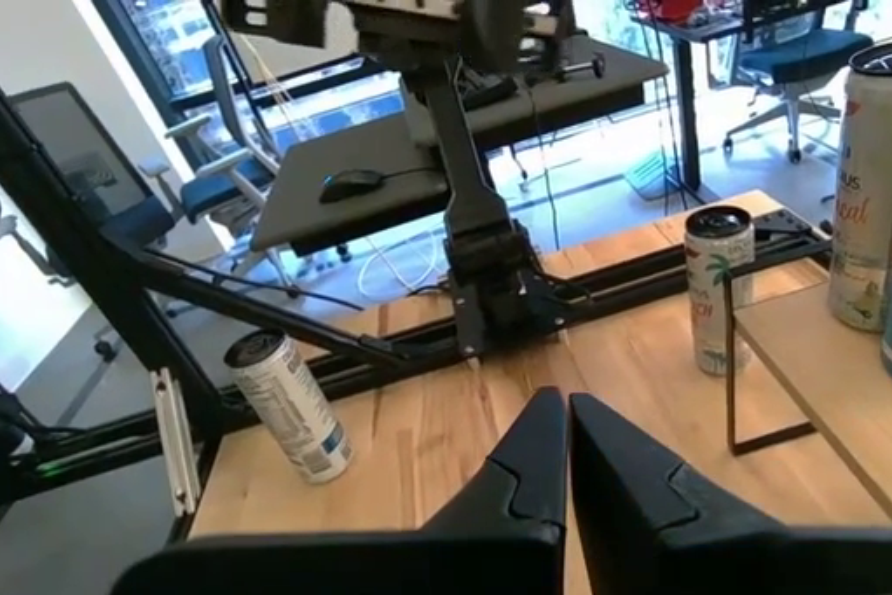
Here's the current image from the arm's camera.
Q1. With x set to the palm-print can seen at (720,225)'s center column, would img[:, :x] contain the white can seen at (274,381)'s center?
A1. yes

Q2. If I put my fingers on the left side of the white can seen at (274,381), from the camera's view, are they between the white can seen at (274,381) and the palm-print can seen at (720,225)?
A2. no

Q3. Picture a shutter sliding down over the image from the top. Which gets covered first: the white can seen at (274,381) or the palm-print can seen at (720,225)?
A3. the palm-print can

